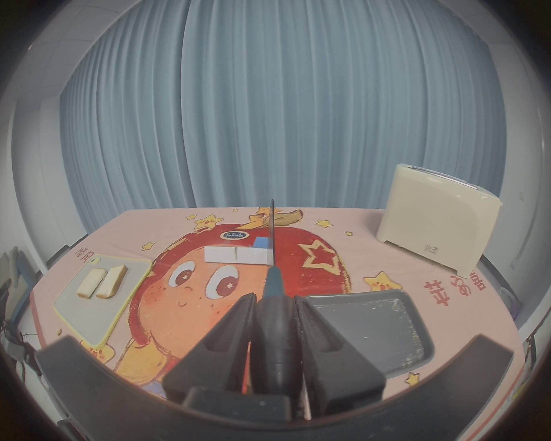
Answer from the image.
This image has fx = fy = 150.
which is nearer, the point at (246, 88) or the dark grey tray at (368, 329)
the dark grey tray at (368, 329)

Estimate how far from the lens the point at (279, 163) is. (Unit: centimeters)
84.5 cm

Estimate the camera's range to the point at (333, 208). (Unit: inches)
17.2 in

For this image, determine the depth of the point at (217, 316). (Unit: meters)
0.163 m

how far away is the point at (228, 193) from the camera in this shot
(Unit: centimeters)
97.5 cm

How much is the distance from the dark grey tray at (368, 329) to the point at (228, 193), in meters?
0.993 m

